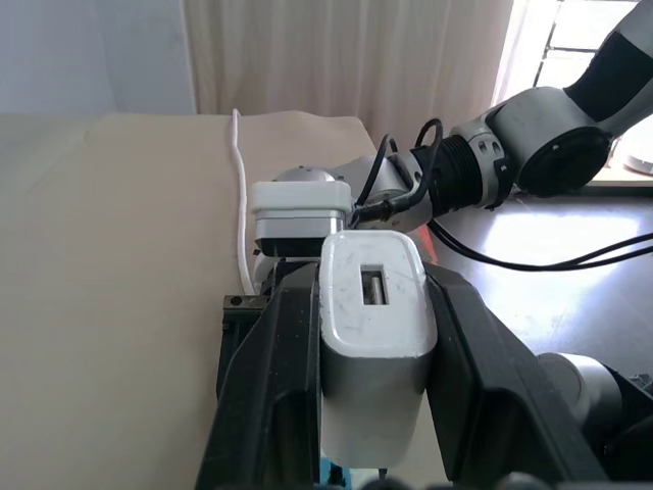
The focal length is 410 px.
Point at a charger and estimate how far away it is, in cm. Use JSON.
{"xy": [372, 317], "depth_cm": 7.5}
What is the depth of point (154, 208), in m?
0.402
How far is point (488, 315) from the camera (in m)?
0.073
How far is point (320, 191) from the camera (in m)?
0.176
